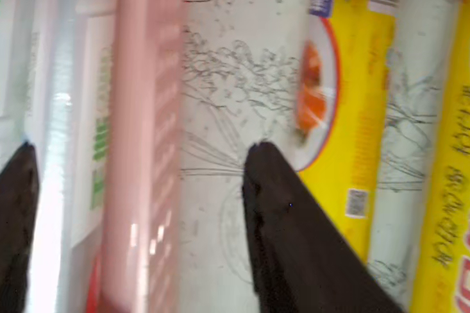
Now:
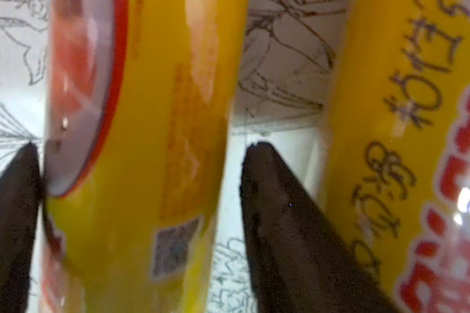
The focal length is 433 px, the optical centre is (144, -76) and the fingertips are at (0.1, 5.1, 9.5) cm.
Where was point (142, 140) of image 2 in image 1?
[344, 143]
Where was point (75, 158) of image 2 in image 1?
[312, 148]
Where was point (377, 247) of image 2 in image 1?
[454, 218]
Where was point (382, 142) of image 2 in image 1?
[452, 165]
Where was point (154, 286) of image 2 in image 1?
[347, 219]
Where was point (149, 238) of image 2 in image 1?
[345, 192]
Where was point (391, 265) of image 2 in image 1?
[461, 226]
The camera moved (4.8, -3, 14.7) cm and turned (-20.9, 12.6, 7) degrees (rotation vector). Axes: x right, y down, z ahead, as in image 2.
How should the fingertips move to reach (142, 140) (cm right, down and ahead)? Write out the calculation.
Match in image 1: (344, 143)
Lens distortion: small
With the camera's turn undone = (344, 143) rotated by (20.9, -12.6, -7) degrees = (236, -55)
Disparity in y = -55 - 140 = -195 px
Pixels from centre = -55 - (-76) = 21 px
Depth = (focal length * move down - pixels from centre * move ahead) / disparity = (433 * (-3) - 21 * 14.7) / (-195) = (-1299 - 308.7) / (-195) = -1607.7 / (-195) = 8.2 cm
Right of the camera: about 0.0 cm
Down from the camera: about 3.9 cm
From the fingertips = (right, down, depth) - fingertips = (0.0, 3.9, 8.2) - (0.1, 5.1, 9.5) = (-0.1, -1.2, -1.3) cm
Between the fingers? maybe
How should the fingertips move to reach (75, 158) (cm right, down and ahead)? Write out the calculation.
Match in image 1: (312, 148)
Lens distortion: small
With the camera's turn undone = (312, 148) rotated by (20.9, -12.6, -7) degrees = (211, -47)
Disparity in y = -47 - 158 = -205 px
Pixels from centre = -47 - (-76) = 29 px
Depth = (focal length * move down - pixels from centre * move ahead) / disparity = (433 * (-3) - 29 * 14.7) / (-205) = (-1299 - 426.3) / (-205) = -1725.3 / (-205) = 8.4 cm
Right of the camera: about -1.4 cm
Down from the camera: about 4.3 cm
From the fingertips = (right, down, depth) - fingertips = (-1.4, 4.3, 8.4) - (0.1, 5.1, 9.5) = (-1.5, -0.8, -1.1) cm
Between the fingers? maybe
